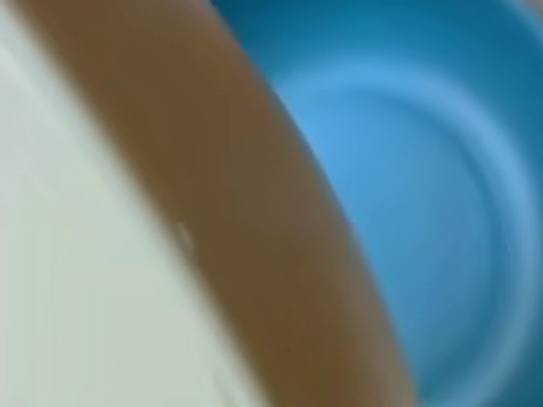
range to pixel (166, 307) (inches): 5
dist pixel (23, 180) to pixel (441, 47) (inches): 7
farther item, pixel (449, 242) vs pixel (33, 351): pixel (449, 242)
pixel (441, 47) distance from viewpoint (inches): 11
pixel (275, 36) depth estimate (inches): 12
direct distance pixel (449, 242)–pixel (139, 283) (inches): 7
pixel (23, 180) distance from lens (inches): 5
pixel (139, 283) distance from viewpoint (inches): 5
